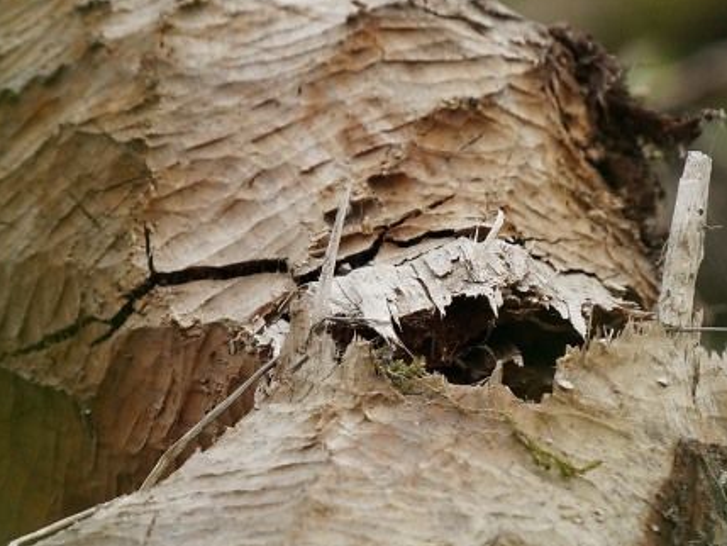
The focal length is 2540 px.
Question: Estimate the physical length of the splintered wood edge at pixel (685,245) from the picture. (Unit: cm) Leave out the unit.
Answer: 4.7

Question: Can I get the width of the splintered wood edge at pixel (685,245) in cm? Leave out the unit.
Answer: 1.0

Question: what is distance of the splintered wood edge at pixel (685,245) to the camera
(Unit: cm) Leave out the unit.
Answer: 66.9

